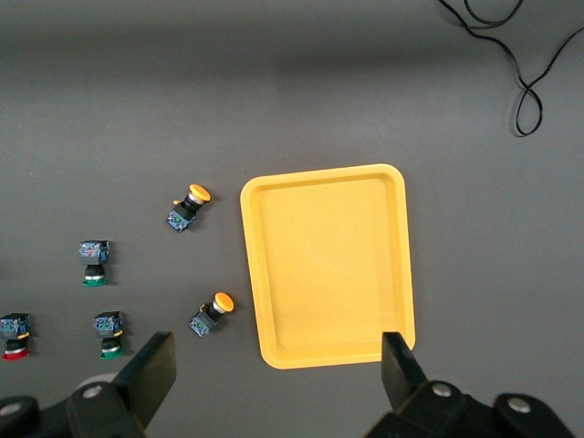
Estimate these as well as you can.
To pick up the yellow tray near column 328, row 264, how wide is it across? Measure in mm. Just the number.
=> 268
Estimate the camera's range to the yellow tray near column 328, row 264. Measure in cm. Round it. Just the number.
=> 61
